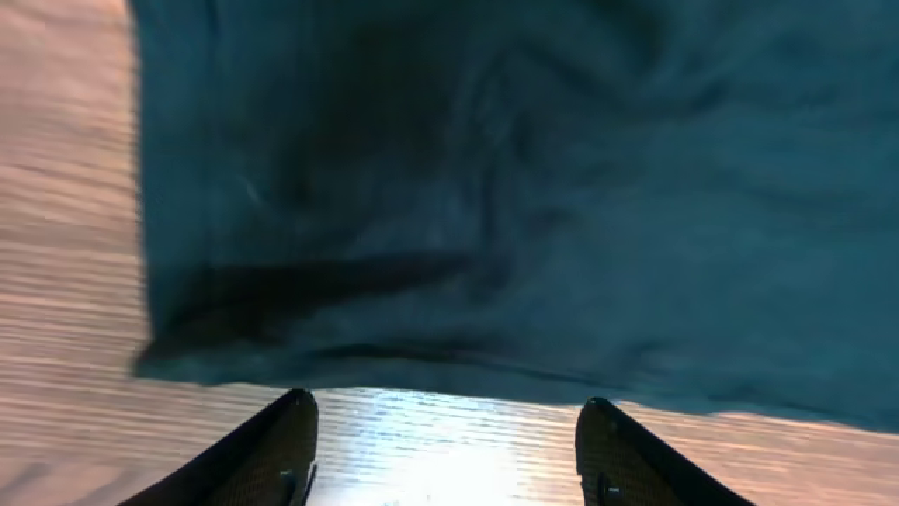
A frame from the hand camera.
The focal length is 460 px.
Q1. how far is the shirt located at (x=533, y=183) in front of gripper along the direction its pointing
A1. about 6.8 cm

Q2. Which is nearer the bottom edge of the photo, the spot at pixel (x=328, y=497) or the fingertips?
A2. the spot at pixel (x=328, y=497)

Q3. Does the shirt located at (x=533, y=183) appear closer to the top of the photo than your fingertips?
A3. yes

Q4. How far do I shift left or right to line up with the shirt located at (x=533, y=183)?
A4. right by 2.6 cm

